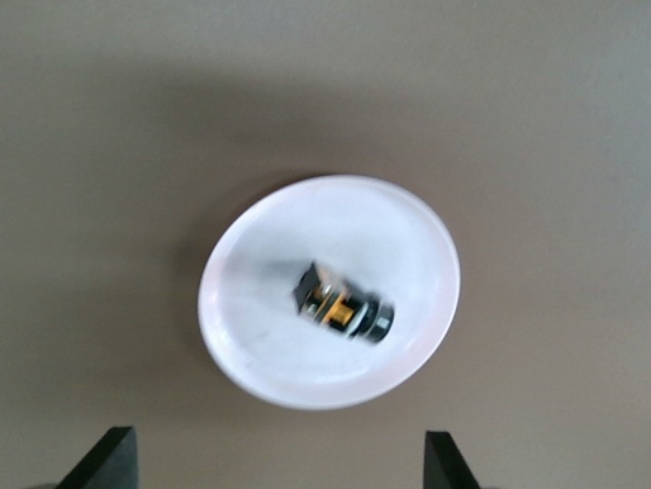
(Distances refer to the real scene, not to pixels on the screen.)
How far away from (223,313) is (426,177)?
171mm

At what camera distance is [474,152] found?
340 millimetres

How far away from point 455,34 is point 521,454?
38.6 cm

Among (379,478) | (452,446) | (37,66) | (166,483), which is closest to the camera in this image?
(452,446)

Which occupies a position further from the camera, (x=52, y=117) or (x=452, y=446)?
(x=52, y=117)

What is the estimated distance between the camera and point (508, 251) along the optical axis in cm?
37.6

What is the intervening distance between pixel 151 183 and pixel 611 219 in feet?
1.111

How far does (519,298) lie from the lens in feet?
1.298

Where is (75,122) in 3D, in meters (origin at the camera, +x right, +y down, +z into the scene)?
(-0.149, -0.073, 0.291)

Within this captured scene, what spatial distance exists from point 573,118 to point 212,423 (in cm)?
35.6

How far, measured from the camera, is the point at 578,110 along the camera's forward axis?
34.0cm

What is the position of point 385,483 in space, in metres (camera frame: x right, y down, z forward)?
(0.057, 0.226, 0.455)

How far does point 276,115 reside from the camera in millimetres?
309

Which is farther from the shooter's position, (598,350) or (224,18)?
(598,350)

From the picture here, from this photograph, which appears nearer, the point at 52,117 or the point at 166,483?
the point at 52,117

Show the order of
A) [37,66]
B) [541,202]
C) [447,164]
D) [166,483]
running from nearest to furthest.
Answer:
[37,66] → [447,164] → [541,202] → [166,483]

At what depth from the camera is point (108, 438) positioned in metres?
0.136

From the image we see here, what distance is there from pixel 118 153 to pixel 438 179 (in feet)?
0.692

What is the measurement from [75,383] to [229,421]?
0.122 metres

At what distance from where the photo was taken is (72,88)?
0.931ft

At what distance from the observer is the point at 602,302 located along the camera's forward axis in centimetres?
41.1

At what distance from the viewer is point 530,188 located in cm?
35.8

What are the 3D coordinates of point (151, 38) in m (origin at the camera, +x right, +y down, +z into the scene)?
(-0.099, -0.117, 0.281)
